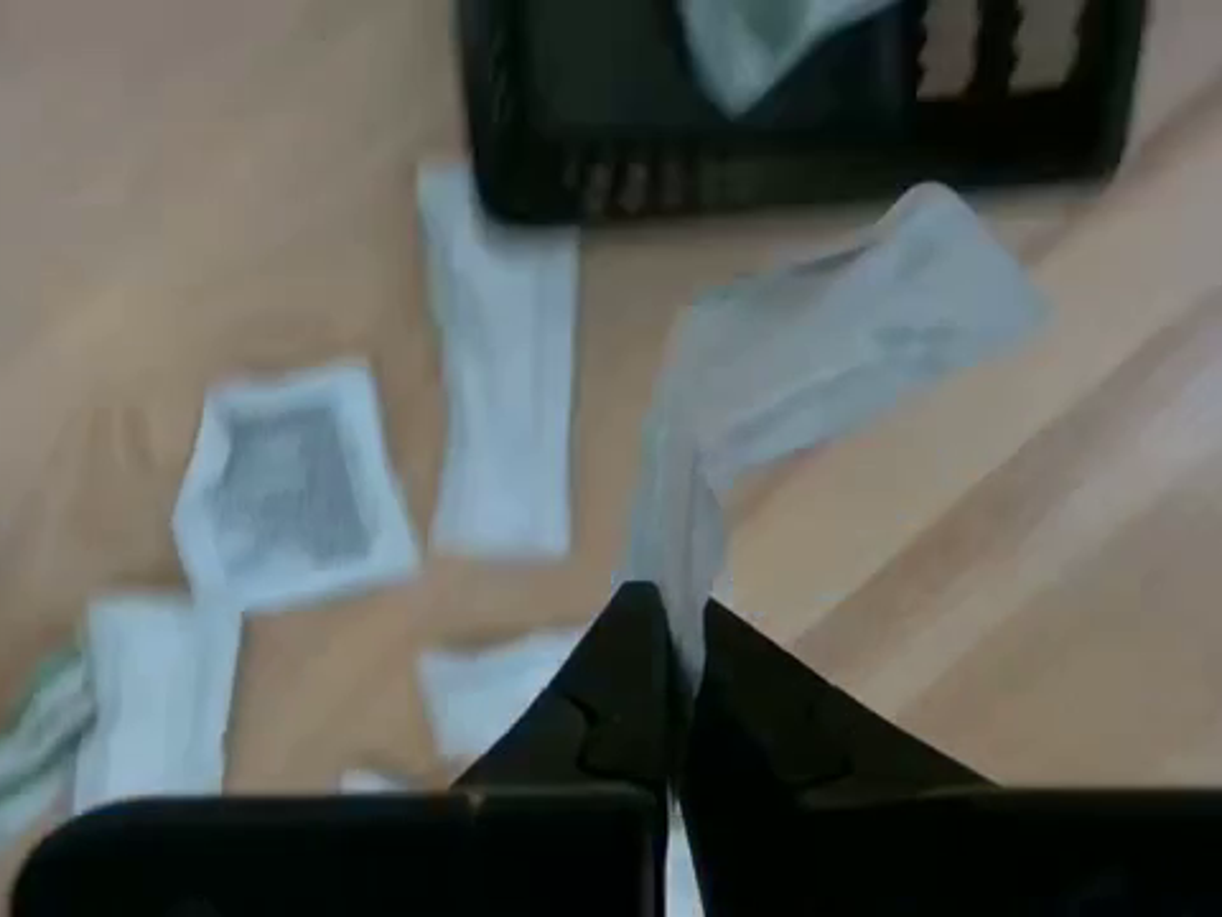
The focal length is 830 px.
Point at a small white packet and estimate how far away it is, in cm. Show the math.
Location: (291, 510)
Opposite edges: (257, 384), (311, 602)
Size in pixels = √((311 − 257)² + (602 − 384)²) = 225 px
Actual size ≈ 5.4 cm
Distance from the camera = focal length × actual size ÷ size in pixels = 830 × 5.4 ÷ 225 = 19.9 cm
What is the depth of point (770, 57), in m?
0.17
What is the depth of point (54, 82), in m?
0.15
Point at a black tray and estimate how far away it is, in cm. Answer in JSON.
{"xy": [602, 136], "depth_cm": 17.0}
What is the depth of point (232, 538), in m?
0.19
